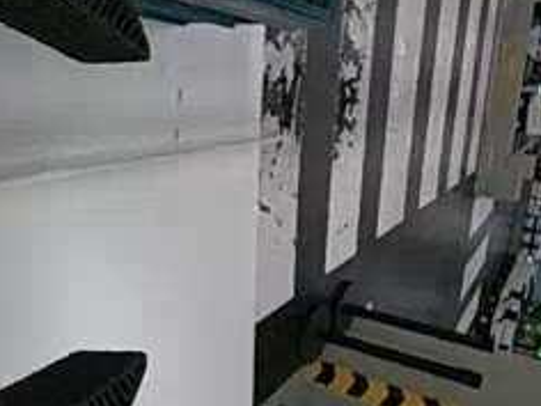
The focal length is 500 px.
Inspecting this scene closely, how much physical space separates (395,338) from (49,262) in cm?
294.7

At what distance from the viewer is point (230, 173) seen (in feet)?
1.89

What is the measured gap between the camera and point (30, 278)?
1.295 feet

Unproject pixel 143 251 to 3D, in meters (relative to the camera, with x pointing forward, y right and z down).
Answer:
(0.485, -0.117, 0.045)

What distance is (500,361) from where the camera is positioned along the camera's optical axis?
8.893ft

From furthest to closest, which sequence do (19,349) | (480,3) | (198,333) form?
(480,3) > (198,333) > (19,349)

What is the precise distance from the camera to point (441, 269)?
5.23 meters

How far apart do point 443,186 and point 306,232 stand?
9.020 feet

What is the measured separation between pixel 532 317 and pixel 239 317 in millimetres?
10674

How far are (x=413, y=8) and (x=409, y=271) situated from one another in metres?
2.13

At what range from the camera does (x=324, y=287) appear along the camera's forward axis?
269.9 cm

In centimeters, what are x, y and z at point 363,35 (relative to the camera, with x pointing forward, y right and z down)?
(256.5, 49.0, -87.8)

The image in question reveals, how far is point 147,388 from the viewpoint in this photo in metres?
0.52

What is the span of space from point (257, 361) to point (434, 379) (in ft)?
3.26

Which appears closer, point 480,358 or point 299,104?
point 299,104

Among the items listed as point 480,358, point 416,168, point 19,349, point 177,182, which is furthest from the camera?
point 416,168

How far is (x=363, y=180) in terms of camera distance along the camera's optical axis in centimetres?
291.1

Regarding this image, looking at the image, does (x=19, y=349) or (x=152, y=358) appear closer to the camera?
(x=19, y=349)

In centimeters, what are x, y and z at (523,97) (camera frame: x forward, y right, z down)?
(803.2, 433.7, -181.8)

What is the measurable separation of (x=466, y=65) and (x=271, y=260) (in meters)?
3.47

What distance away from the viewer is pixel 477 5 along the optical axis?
463.3 centimetres

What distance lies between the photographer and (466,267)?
6.70 m

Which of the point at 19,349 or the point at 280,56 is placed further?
the point at 280,56
